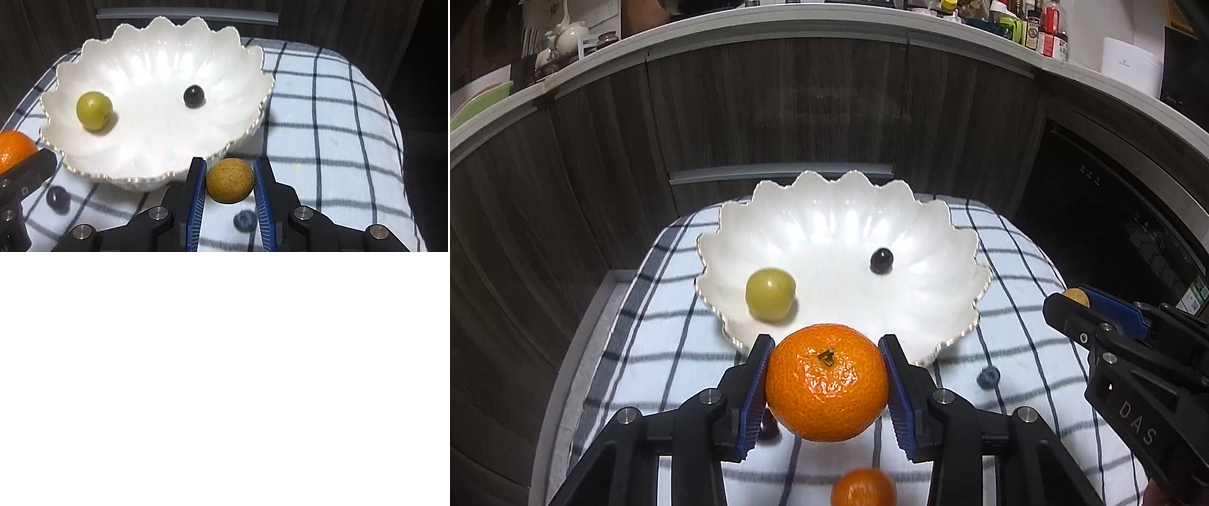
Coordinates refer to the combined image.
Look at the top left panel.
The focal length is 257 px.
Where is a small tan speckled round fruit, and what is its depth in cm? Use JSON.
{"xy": [229, 180], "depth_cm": 10.3}
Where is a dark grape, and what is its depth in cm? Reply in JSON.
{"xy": [58, 199], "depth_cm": 21.0}
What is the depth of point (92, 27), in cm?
78.1
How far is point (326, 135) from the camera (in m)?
0.300
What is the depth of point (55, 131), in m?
0.239
